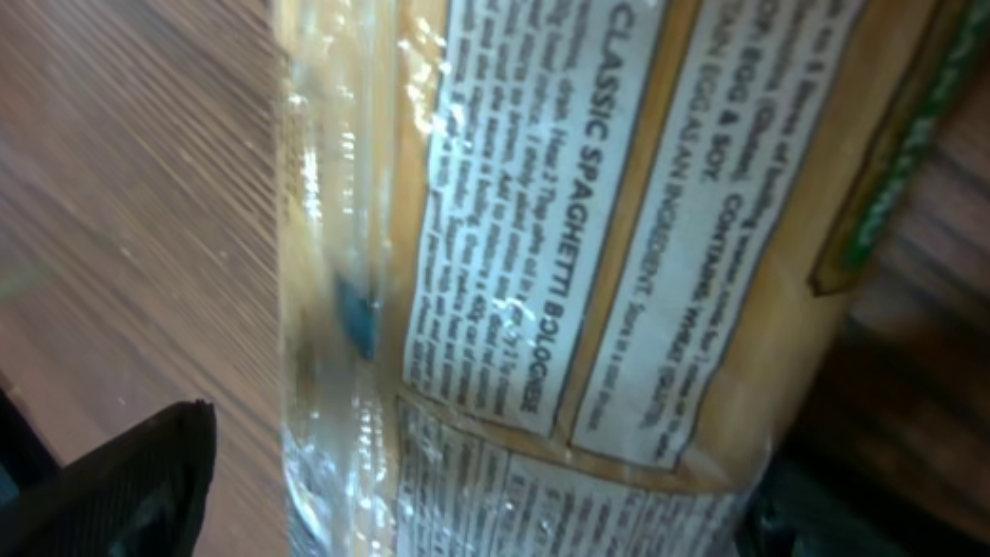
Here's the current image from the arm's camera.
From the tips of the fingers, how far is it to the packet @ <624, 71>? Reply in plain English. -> The packet @ <624, 71> lies roughly 2.5in from the fingertips.
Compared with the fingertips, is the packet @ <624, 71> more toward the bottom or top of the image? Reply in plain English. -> The packet @ <624, 71> is nearer the top of the image than the fingertips.
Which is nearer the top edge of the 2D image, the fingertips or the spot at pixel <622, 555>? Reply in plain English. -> The fingertips are nearer the top of the 2D image than the spot at pixel <622, 555>.
